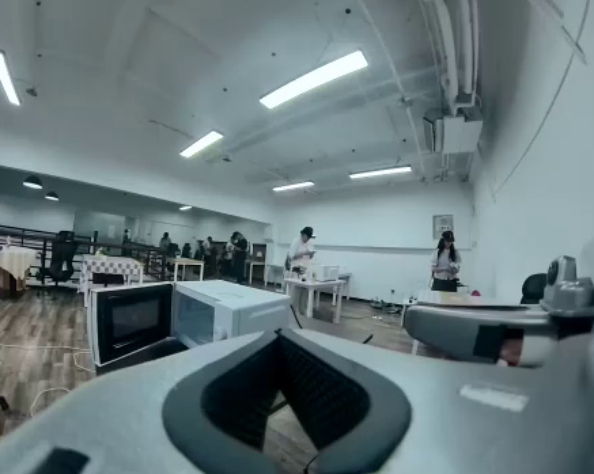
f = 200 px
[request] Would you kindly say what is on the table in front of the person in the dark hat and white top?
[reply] A white, boxy object is on the table.
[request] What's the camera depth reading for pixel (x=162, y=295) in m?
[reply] 0.71 m.
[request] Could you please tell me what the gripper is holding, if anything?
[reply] Nothing; it looks empty.
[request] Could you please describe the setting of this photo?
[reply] It is a large indoor room with white walls, a wood-look floor and long ceiling lights.
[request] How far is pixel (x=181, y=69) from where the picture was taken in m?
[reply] 2.19 m.
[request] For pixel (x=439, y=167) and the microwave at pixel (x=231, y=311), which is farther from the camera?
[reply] Pixel (x=439, y=167).
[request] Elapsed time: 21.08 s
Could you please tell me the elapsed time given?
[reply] 21.08 s
